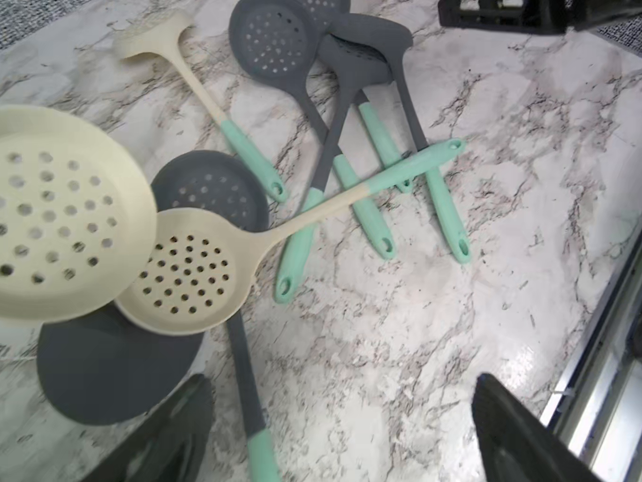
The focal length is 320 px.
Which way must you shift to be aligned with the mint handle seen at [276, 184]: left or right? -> left
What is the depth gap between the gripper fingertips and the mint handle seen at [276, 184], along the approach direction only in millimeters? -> 229
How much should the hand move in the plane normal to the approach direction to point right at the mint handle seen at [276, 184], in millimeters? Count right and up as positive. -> [-58, -34]
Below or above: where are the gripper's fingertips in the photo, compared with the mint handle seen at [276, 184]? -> below
